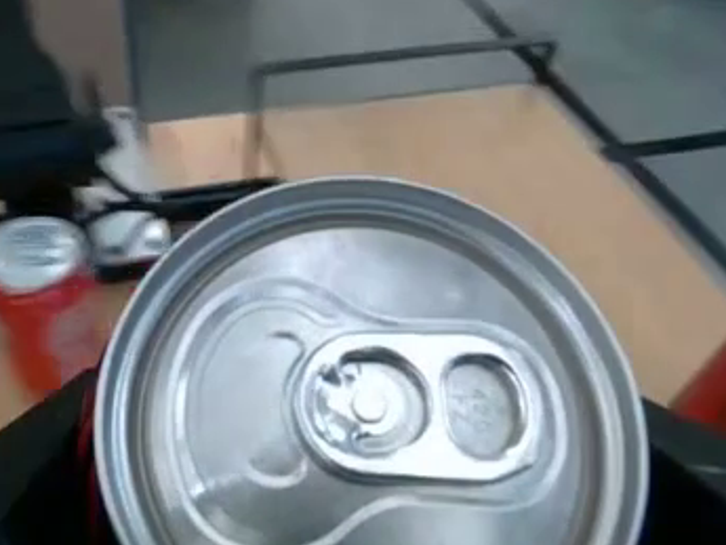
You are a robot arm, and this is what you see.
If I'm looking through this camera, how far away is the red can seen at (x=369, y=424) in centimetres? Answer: 7.6 cm.
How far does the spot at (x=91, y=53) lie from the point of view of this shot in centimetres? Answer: 154.6 cm.
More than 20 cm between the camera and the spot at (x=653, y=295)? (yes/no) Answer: Yes.
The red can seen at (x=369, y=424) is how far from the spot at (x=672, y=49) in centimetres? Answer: 293.4 cm.
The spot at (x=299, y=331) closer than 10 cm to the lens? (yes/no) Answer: Yes.
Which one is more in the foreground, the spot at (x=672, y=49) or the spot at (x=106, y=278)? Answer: The spot at (x=106, y=278).
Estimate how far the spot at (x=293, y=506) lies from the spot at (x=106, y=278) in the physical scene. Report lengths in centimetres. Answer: 45.4 cm.
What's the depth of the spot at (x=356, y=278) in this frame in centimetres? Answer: 8.5 cm.
